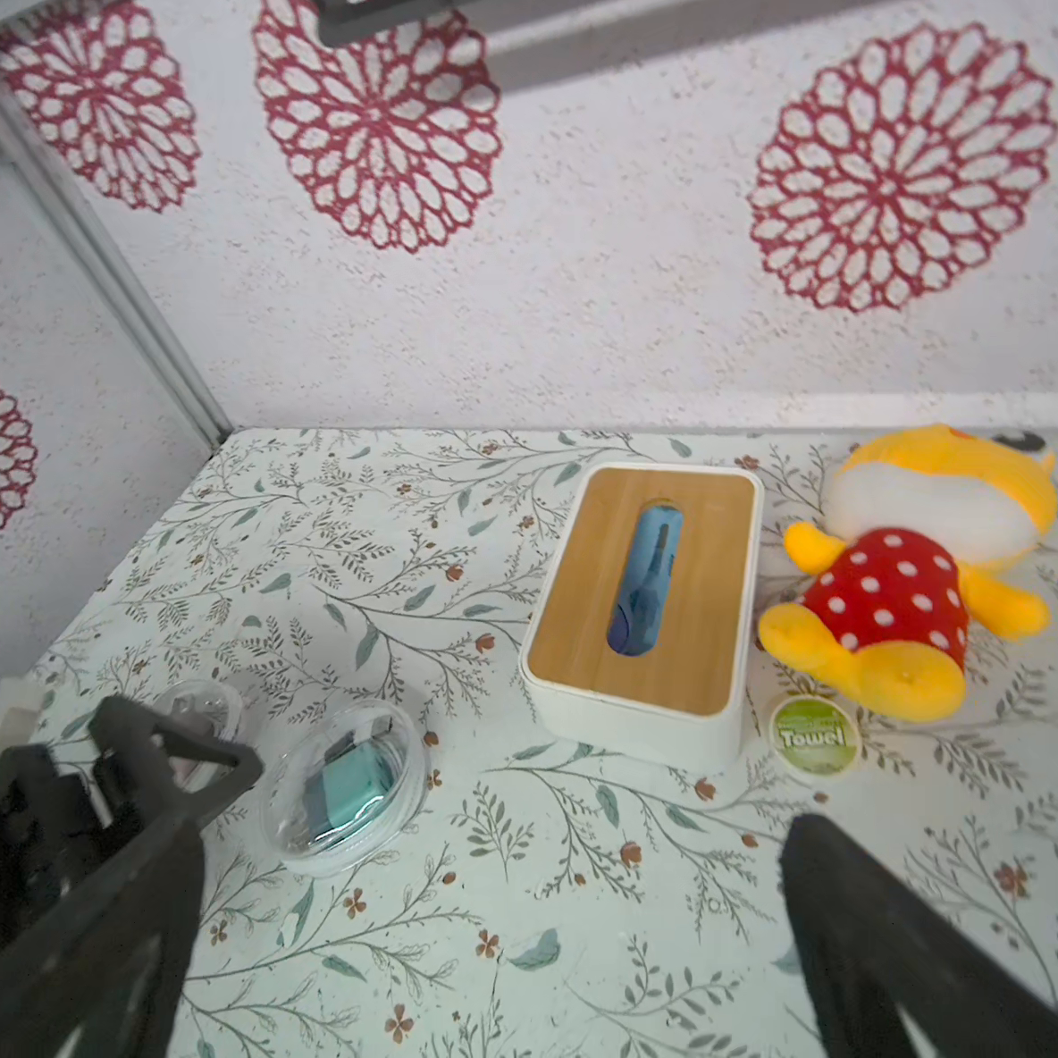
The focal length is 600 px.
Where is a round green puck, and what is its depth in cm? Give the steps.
Pixel: (816, 735)
Edges: (803, 772), (827, 699)
Span in pixels = sqrt((827 - 803)^2 + (772 - 699)^2) = 77 px
Physical span: about 4.2 cm
Depth = focal length * physical span / span in pixels = 600 * 4.2 / 77 = 32.7 cm
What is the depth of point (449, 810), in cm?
37.3
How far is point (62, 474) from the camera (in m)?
0.66
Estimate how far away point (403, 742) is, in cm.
38.4
